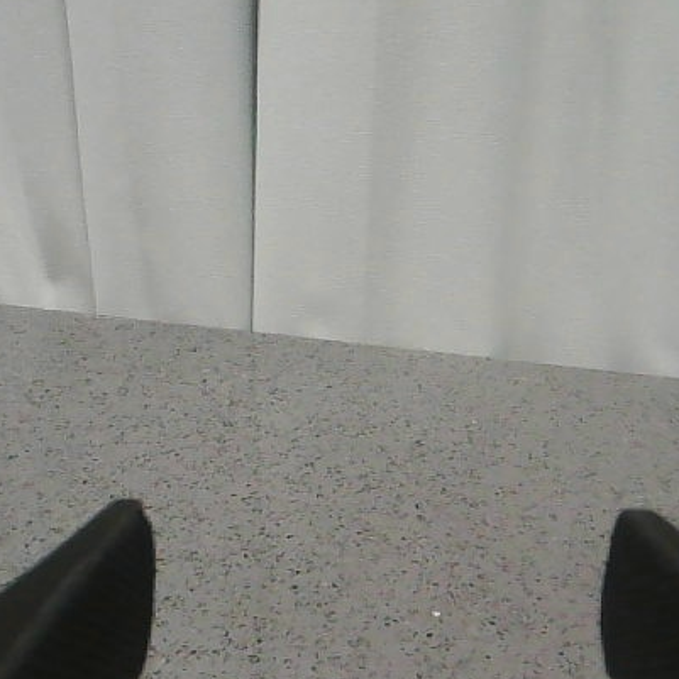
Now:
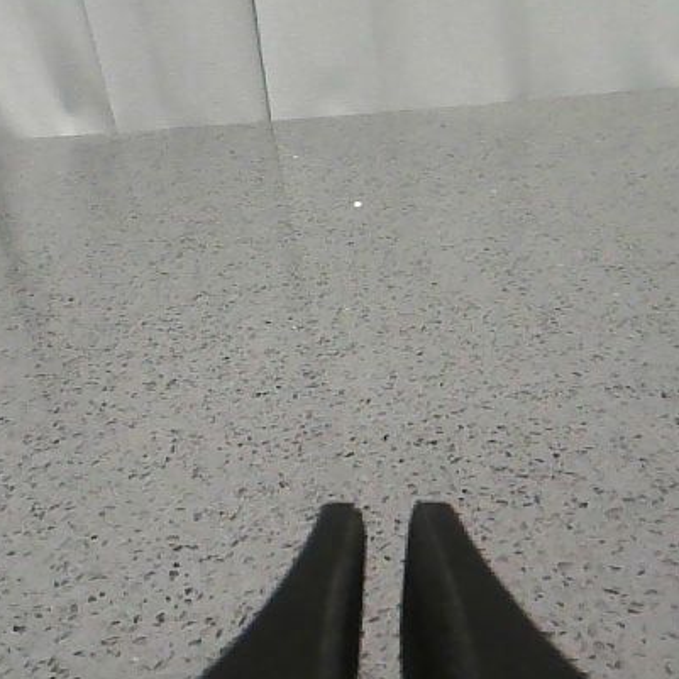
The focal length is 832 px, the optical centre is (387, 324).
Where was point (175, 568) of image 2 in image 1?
out of view
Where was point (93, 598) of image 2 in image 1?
out of view
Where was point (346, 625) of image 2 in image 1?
on the gripper
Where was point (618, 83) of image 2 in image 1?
[599, 359]
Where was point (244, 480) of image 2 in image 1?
out of view
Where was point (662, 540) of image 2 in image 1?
out of view
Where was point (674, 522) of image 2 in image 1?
out of view
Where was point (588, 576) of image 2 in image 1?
out of view
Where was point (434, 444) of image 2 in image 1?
out of view
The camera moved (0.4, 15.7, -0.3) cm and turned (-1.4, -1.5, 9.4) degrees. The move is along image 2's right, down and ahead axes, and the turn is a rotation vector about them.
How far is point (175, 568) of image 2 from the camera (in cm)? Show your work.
In image 1: out of view, so can't triangulate
Depth ~ 21.6 cm
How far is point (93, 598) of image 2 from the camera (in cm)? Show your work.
In image 1: out of view, so can't triangulate
Depth ~ 20.9 cm
